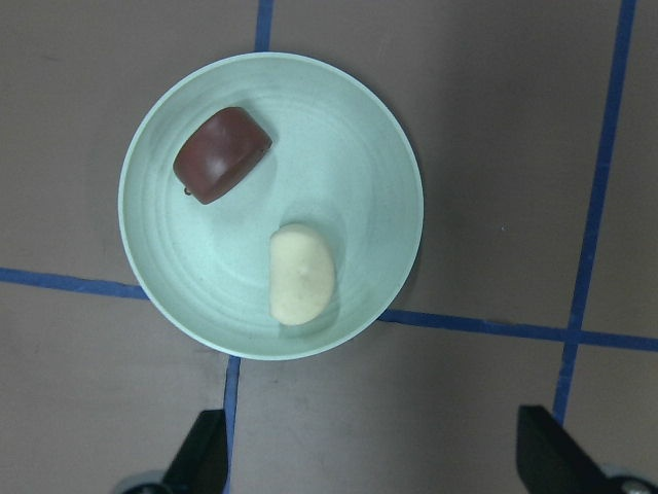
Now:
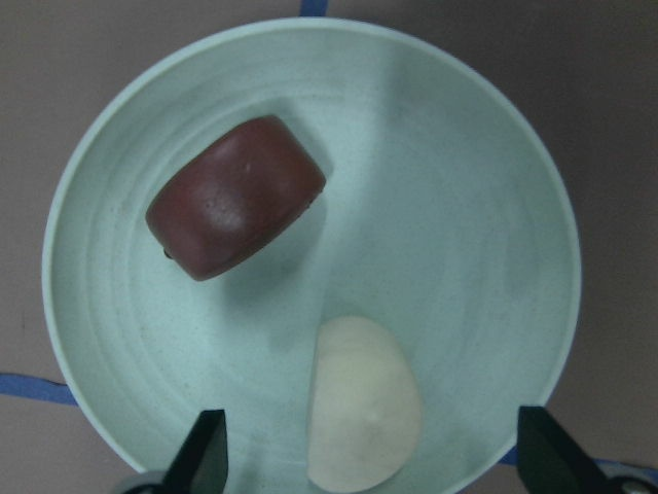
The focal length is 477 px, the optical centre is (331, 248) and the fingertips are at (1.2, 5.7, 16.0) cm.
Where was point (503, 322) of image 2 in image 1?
[389, 224]
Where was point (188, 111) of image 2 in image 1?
[195, 110]
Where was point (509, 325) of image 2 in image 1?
[392, 226]
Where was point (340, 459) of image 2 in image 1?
[287, 298]
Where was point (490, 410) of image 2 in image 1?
[386, 279]
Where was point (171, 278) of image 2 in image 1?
[189, 211]
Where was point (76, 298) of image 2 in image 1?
[136, 223]
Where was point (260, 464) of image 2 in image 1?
[249, 327]
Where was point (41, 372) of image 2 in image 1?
[115, 277]
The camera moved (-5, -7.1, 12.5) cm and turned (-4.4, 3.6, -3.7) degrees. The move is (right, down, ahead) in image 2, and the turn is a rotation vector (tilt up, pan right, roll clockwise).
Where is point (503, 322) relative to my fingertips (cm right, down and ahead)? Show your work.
Match in image 1: (389, 224)
Lens distortion: small
Corrected for the turn = (389, 224) rotated by (4.4, -3.6, 3.7) degrees = (362, 190)
Shift in x = 362 - 503 = -141 px
Pixels from centre = 362 - 331 = 31 px
Depth = (focal length · move right - pixels from centre · move ahead) / shift = (477 · (-5) - 31 · 12.5) / (-141) = (-2385 - 387.5) / (-141) = -2772.5 / (-141) = 19.7 cm
Right of the camera = (x - centre x) · depth / focal length = (503 - 331) · 19.7 / 477 = 7.1 cm
Down from the camera = (y - centre y) · depth / focal length = (322 - 248) · 19.7 / 477 = 3.1 cm
From the fingertips = (right, down, depth) - fingertips = (7.1, 3.1, 19.7) - (1.2, 5.7, 16.0) = (5.9, -2.6, 3.7) cm
Would closing now pinch that exact spot? no
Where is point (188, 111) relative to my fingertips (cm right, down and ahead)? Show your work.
Match in image 1: (195, 110)
Lens distortion: small
Corrected for the turn = (195, 110) rotated by (4.4, -3.6, 3.7) degrees = (169, 56)
Shift in y = 56 - 111 = -55 px
Pixels from centre = 56 - 248 = -192 px
Depth = (focal length · move down - pixels from centre · move ahead) / shift = (477 · (-7.1) - (-192) · 12.5) / (-55) = (-3386.7 - (-2400)) / (-55) = -986.7 / (-55) = 17.9 cm
Right of the camera = (x - centre x) · depth / focal length = (188 - 331) · 17.9 / 477 = -5.4 cm
Down from the camera = (y - centre y) · depth / focal length = (111 - 248) · 17.9 / 477 = -5.1 cm
From the fingertips = (right, down, depth) - fingertips = (-5.4, -5.1, 17.9) - (1.2, 5.7, 16.0) = (-6.6, -10.8, 1.9) cm
Would closing now pinch that exact spot? no
